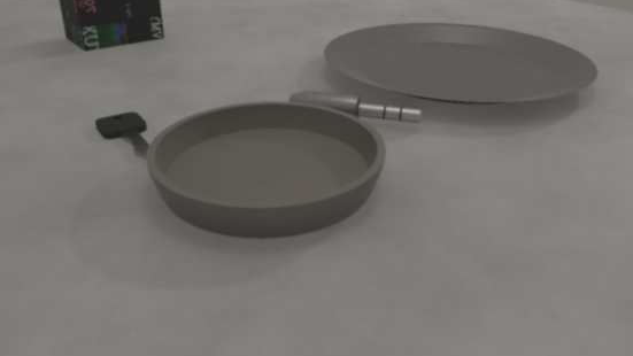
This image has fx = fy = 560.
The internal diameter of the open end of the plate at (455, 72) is 0.152 meters.
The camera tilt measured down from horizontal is 29 degrees.
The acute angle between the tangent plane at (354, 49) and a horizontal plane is 23 degrees.
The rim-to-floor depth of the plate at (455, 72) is 0.008 meters.
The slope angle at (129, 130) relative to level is 3 degrees.
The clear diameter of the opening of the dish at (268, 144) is 0.083 meters.
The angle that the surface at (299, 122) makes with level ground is 73 degrees.
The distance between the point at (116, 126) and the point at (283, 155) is 0.081 meters.
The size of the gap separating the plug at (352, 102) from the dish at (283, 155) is 0.013 meters.
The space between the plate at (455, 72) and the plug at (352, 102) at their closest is 0.011 meters.
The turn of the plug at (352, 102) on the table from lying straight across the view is 16 degrees.
